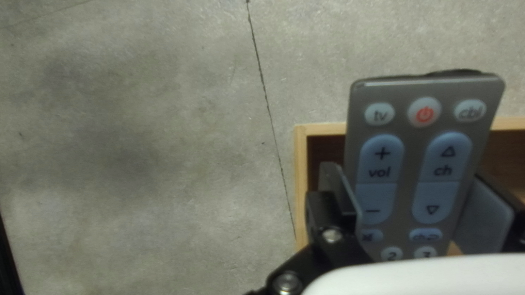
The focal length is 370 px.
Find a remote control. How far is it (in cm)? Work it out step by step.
Position in the image: (419, 115)
Endpoints: (344, 157), (475, 170)
Span in pixels = √((475 - 344)² + (170 - 157)²) = 132 px
True span ≈ 4.7 cm
Distance from the camera = focal length × true span / span in pixels = 370 × 4.7 / 132 = 13.2 cm
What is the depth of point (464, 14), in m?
0.287
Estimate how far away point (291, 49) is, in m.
0.315
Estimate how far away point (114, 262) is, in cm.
38.2
